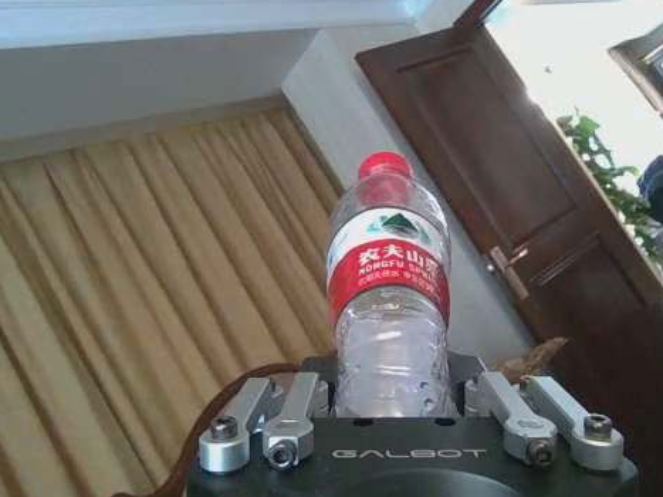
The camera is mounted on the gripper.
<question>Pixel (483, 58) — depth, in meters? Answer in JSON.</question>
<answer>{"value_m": 2.63}</answer>
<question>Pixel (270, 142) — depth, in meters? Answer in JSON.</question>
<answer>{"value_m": 3.14}</answer>
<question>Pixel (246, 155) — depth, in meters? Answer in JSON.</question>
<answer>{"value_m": 3.01}</answer>
